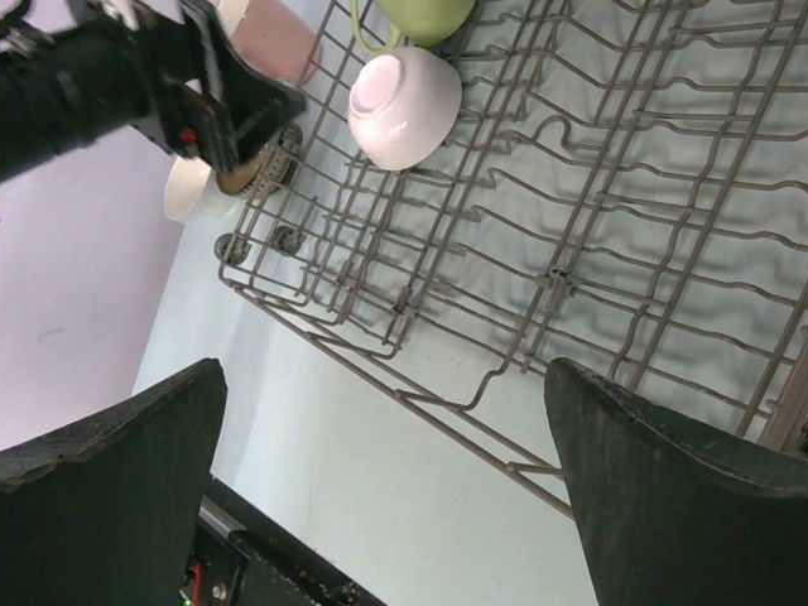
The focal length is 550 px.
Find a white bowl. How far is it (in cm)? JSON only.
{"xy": [408, 87], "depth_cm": 44.9}
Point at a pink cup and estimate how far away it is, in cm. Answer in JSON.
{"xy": [274, 37], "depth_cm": 60.7}
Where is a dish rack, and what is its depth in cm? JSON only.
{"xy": [645, 226], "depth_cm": 33.8}
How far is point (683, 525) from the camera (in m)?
0.078
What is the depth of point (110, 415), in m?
0.101
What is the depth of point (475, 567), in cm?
36.3
